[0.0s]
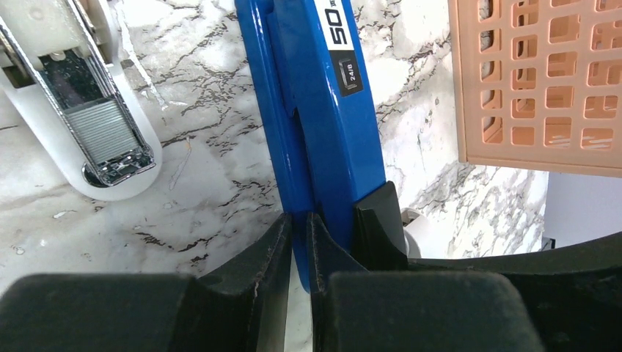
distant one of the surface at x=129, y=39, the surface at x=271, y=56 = the surface at x=271, y=56
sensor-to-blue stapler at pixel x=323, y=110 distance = 10.8 centimeters
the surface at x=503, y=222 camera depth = 38.4 centimeters
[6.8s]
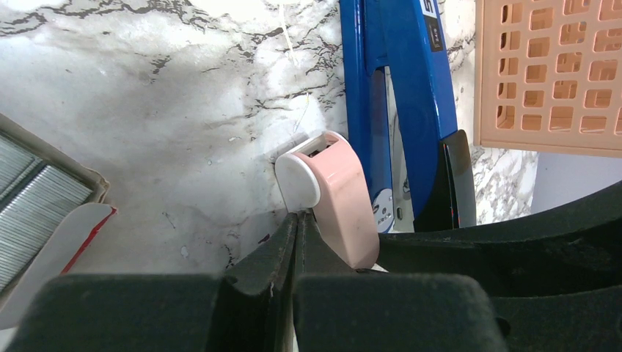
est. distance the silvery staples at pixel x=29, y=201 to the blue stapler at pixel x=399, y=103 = 14.3 centimeters
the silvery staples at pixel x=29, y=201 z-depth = 8.4 centimeters
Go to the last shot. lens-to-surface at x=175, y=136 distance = 11.0 centimeters
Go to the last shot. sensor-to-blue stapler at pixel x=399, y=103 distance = 15.4 centimeters
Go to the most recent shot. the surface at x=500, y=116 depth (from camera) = 29.3 centimeters
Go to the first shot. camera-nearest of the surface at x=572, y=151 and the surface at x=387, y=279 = the surface at x=387, y=279
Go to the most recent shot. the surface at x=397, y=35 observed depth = 14.4 centimeters
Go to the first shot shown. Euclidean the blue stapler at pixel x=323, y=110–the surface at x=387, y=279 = 8.2 centimeters
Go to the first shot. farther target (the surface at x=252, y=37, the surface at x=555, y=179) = the surface at x=555, y=179
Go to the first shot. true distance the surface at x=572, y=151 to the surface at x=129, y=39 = 26.0 centimeters
